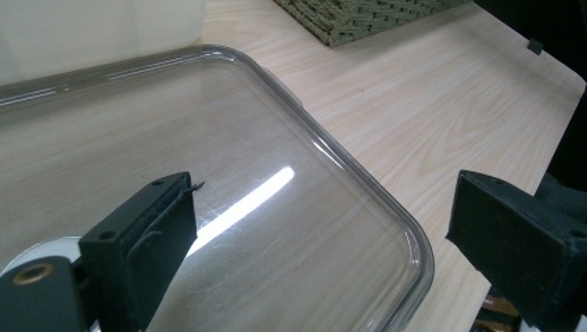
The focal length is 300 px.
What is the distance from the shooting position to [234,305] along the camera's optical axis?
127mm

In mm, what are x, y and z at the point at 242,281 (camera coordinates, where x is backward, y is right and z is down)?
(-133, -23, 51)

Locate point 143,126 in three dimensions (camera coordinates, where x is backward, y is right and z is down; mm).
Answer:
(-162, -81, -21)

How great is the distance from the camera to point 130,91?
0.563 feet

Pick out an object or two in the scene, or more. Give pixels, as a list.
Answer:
- glossy clear tray [386, 208]

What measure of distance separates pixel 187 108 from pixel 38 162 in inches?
2.97

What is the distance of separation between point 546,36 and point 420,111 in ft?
1.306

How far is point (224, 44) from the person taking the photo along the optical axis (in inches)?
8.84

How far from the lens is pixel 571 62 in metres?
0.465

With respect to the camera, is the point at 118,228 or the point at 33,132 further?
the point at 33,132

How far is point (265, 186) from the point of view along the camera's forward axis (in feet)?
0.540

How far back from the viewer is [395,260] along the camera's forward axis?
0.163 m

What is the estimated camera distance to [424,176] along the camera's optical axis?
20.9 cm

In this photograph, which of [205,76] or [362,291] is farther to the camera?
[205,76]

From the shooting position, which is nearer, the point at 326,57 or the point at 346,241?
the point at 346,241

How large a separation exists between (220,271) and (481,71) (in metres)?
0.352

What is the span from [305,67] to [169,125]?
120 mm

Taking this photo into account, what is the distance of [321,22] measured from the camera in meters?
0.258
